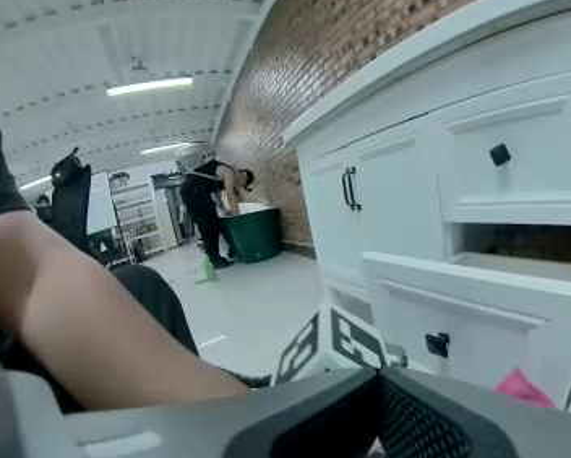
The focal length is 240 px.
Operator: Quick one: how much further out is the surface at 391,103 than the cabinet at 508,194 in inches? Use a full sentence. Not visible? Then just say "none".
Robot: Along the optical axis, the surface at 391,103 is offset behind the cabinet at 508,194 by 7.9 in.
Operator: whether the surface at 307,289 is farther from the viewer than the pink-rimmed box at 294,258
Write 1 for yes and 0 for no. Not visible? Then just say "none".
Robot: none
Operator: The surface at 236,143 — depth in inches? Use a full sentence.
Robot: The camera is separated from the surface at 236,143 by 152.1 in.
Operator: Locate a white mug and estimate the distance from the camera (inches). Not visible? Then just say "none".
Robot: none
